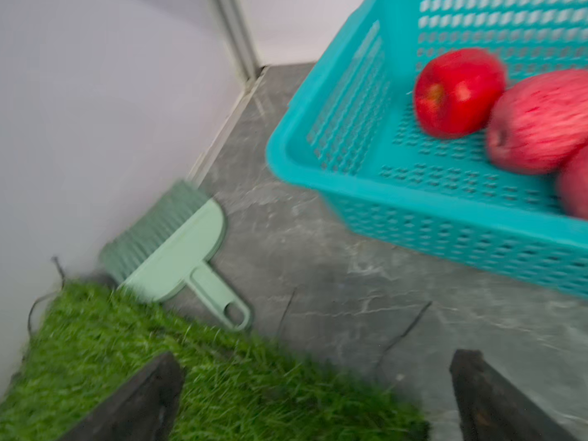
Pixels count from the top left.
Prompt: Need to know the nearer one: the spot at pixel (25, 364) or the spot at pixel (147, 400). Answer in a sentence.
Response: Between the spot at pixel (25, 364) and the spot at pixel (147, 400), the one that comes first in depth is the spot at pixel (147, 400).

Prompt: Which sits closer to the camera, the spot at pixel (190, 122) or the spot at pixel (78, 79), in this frame? Answer in a sentence.
Response: Out of the spot at pixel (190, 122) and the spot at pixel (78, 79), closest to the camera is the spot at pixel (78, 79).

Prompt: I'd like to know the distance between the spot at pixel (404, 20) and the spot at pixel (484, 385). I need it in mm. Answer in a sentence.
Response: The spot at pixel (484, 385) lies at a distance from the spot at pixel (404, 20) of about 332 mm.

Prompt: Does the spot at pixel (484, 385) appear closer to the camera than the spot at pixel (57, 14) in this picture?
Response: yes

Prompt: Please verify whether the lens is less than 180 mm from the spot at pixel (404, 20).
Response: no

Prompt: Distance, the spot at pixel (147, 400) to the spot at pixel (57, 14), in mm? Answer in a sentence.
Response: The real-world distance between the spot at pixel (147, 400) and the spot at pixel (57, 14) is approximately 339 mm.

Prompt: How far are the spot at pixel (25, 364) and the spot at pixel (190, 122) from each other, in mm? Answer in a sentence.
Response: From the spot at pixel (25, 364) to the spot at pixel (190, 122) it is 304 mm.

